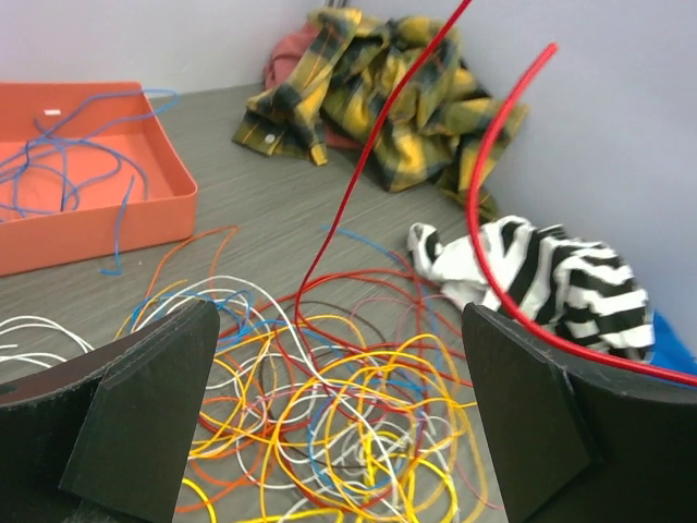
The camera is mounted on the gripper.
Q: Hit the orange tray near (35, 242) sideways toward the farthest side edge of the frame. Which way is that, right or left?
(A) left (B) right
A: B
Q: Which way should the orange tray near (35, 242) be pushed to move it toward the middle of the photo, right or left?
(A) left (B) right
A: B
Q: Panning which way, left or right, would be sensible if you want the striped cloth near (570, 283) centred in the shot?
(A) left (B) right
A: B
